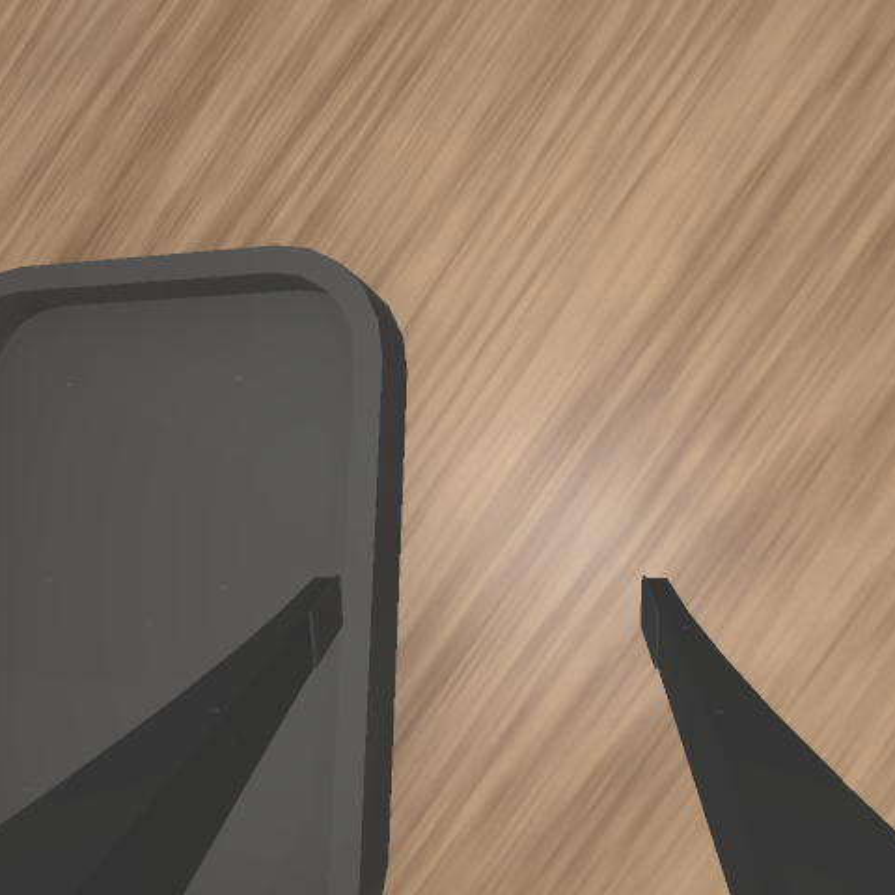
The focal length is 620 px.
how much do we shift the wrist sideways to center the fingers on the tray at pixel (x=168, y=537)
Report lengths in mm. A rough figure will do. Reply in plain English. Roughly 99 millimeters to the left for the tray.
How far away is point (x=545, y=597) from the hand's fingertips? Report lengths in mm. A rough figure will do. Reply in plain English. Around 26 millimeters, I'd say.
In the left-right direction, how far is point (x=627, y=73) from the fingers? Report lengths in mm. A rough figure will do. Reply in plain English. I'd say 36 millimeters to the right.
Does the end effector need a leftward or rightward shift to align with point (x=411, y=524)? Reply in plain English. Left.
